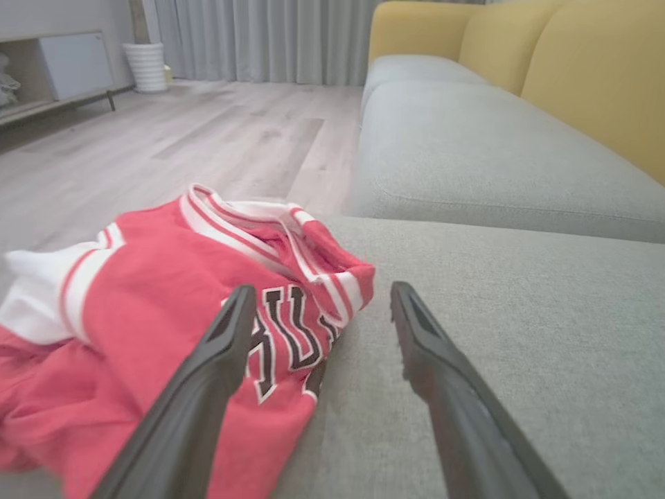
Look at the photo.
**In terms of distance to the camera, which is greater: pixel column 91, row 142 or the jersey located at column 140, row 346? Use a full sentence.**
Looking at pixel column 91, row 142 and the jersey located at column 140, row 346, the one further back is pixel column 91, row 142.

**Report the depth value at pixel column 286, row 342. Use a full sentence.**
The depth of pixel column 286, row 342 is 7.4 inches.

**Is distance camera to pixel column 333, row 128 smaller than 180 inches? Yes or no?**
Yes

**Depth reading at pixel column 483, row 269? Use a full sentence.**
From the lens, pixel column 483, row 269 is about 12.3 inches away.

